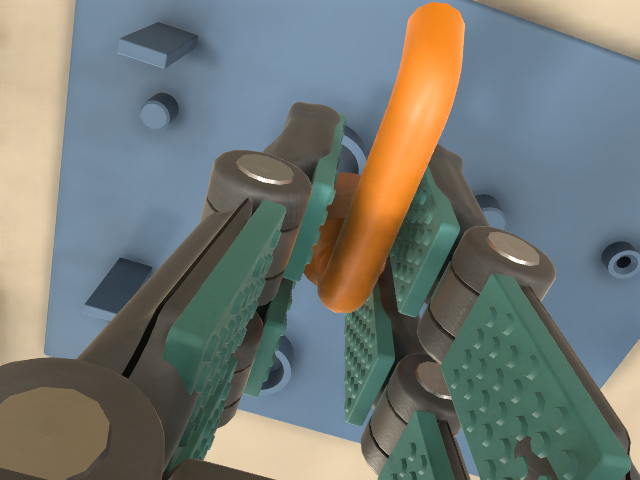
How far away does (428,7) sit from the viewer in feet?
0.306

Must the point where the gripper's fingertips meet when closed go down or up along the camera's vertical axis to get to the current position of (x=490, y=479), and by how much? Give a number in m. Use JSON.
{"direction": "down", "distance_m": 0.029}

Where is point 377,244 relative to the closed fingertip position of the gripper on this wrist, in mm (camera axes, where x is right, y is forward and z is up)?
(5, -31, 1)

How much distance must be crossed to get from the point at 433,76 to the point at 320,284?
1.78 inches

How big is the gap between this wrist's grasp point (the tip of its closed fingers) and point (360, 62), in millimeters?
110

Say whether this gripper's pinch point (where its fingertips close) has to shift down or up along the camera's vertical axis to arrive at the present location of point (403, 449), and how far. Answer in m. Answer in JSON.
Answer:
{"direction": "down", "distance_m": 0.035}

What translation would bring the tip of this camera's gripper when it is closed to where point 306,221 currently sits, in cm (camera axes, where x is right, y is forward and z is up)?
(-0.8, -3.4, 0.5)

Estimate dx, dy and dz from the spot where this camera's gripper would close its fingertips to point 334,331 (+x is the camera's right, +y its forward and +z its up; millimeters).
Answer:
(2, 147, -44)

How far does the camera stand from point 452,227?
0.094m

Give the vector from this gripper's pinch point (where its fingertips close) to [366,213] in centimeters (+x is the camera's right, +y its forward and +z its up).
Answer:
(0.3, -3.4, 0.6)

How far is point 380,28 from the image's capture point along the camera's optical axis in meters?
0.207

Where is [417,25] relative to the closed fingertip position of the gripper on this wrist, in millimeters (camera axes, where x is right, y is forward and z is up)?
(11, -37, 37)

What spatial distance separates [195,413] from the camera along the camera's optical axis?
0.189 ft

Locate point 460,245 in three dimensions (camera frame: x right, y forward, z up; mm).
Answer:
(23, 92, -1)

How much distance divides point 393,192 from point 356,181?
48mm

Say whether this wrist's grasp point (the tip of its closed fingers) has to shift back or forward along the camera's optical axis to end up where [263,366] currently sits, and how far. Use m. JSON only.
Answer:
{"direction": "back", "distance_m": 0.018}

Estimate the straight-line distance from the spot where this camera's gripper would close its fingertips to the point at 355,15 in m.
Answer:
0.114

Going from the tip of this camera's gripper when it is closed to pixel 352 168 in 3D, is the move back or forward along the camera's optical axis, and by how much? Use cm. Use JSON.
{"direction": "forward", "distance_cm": 10.5}

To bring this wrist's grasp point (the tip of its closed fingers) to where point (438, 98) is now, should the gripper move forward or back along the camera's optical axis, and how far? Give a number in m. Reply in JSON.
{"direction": "back", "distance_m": 0.043}
